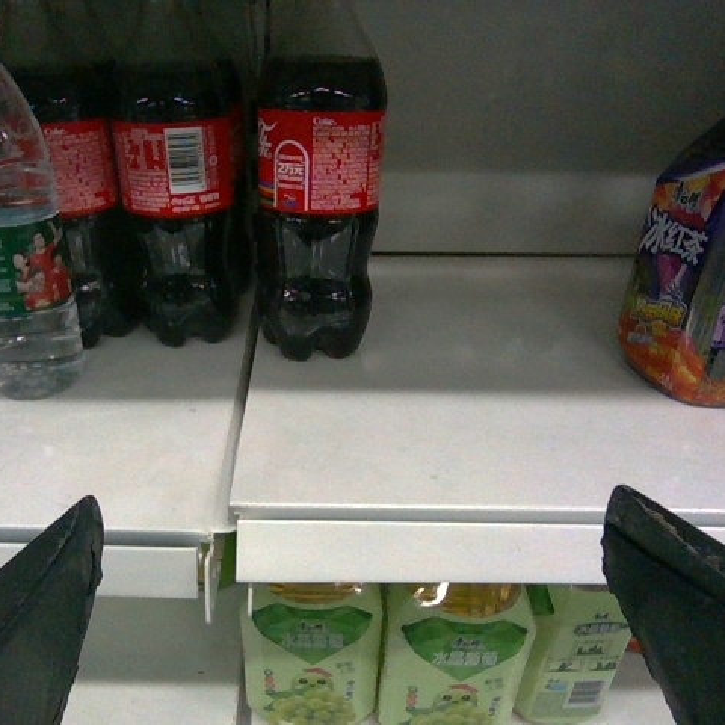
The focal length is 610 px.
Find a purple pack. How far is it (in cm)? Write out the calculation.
Location: (706, 272)
Endpoints: (691, 144), (691, 404)
Size in pixels = 404 − 144 = 260 px
Physical size ≈ 15.2 cm
Distance = focal length × physical size ÷ size in pixels = 610 × 15.2 ÷ 260 = 35.7 cm
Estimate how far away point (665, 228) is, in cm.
35.4
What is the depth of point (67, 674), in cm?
8.8
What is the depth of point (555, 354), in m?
0.428
